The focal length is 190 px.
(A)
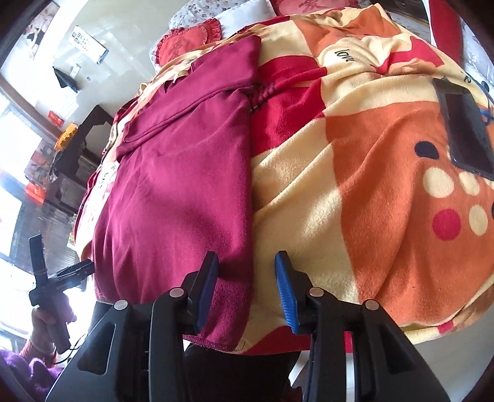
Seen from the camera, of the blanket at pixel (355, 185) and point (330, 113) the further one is point (330, 113).
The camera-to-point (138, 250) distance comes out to 20cm.
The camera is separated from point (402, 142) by 13cm.
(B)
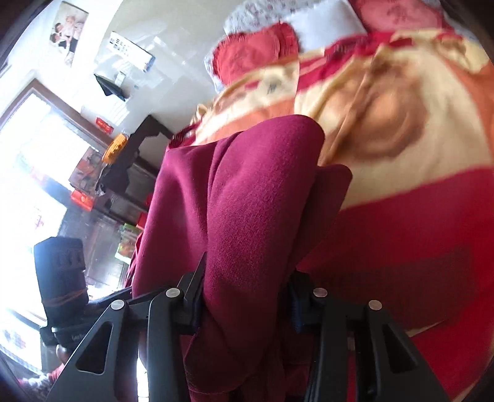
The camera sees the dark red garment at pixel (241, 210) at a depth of 8cm.
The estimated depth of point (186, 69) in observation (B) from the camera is 108cm.
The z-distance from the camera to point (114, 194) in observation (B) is 122cm.
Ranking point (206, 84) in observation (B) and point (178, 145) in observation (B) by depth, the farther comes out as point (206, 84) in observation (B).
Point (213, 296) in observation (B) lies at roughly 8cm from the camera.
